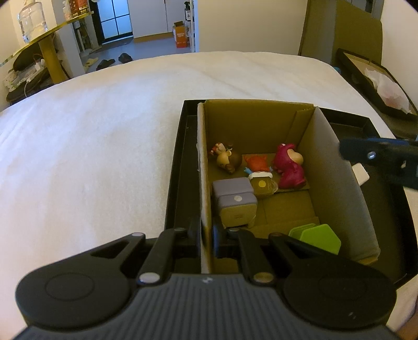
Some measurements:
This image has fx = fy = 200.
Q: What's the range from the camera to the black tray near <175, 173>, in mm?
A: 256 millimeters
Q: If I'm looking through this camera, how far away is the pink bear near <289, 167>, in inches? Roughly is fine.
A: 9 inches
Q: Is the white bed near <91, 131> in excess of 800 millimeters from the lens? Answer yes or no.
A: no
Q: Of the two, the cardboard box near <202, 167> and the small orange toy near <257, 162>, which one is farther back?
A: the small orange toy
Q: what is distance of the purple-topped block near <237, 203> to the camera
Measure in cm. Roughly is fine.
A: 19 centimeters
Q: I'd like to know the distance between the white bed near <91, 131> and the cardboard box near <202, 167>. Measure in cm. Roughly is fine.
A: 31 centimeters
